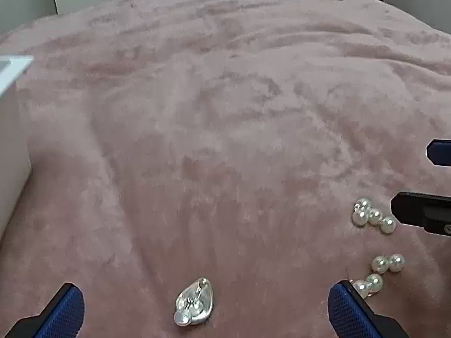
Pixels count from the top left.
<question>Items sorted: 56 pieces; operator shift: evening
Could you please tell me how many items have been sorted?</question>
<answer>56 pieces</answer>
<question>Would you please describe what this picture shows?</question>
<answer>A soft pink fabric has a shiny silver piece of jewellery and some clusters of pearl-like beads lying on it, with part of a pale box at the left and dark gripper parts at the edges.</answer>
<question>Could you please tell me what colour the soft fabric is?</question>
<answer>Dusty pink</answer>
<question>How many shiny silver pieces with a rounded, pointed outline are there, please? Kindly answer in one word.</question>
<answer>One</answer>
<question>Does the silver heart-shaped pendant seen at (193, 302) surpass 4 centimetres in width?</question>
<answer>No</answer>
